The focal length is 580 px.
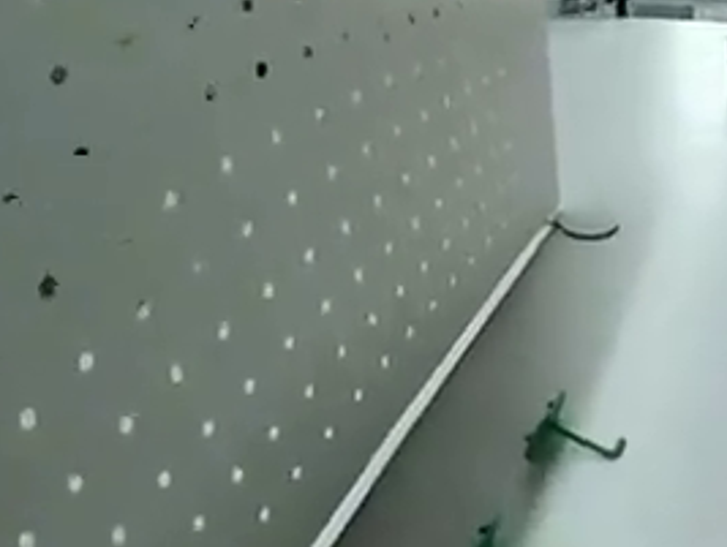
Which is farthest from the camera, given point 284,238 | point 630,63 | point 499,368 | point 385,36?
point 630,63

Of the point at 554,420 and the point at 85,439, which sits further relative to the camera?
the point at 554,420

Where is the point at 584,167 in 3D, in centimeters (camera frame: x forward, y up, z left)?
(57.7, 11.7, -22.9)

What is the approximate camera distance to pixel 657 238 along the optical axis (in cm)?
42.2

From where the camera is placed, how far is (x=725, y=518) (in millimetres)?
204

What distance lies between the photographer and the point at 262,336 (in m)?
0.223

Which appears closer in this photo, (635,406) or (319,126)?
(319,126)

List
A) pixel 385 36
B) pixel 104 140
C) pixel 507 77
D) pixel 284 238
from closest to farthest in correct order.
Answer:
1. pixel 104 140
2. pixel 284 238
3. pixel 385 36
4. pixel 507 77

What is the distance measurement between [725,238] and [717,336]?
0.137m

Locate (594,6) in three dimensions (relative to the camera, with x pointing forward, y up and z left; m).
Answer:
(2.062, 1.129, -0.860)

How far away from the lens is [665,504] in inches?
8.77

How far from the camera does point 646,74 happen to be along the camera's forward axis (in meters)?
0.915

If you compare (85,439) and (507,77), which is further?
(507,77)

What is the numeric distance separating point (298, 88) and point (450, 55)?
0.122 m

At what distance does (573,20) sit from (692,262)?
1614 mm

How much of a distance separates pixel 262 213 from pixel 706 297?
0.979 ft

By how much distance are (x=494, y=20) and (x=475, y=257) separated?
6.11 inches

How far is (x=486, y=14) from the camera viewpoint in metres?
0.330

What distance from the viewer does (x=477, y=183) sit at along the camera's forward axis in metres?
0.357

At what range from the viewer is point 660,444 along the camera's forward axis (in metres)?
0.253

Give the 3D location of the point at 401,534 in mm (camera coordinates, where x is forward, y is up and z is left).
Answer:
(256, -123, -13)

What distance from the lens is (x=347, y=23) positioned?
0.235 m

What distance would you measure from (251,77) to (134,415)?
0.120 m
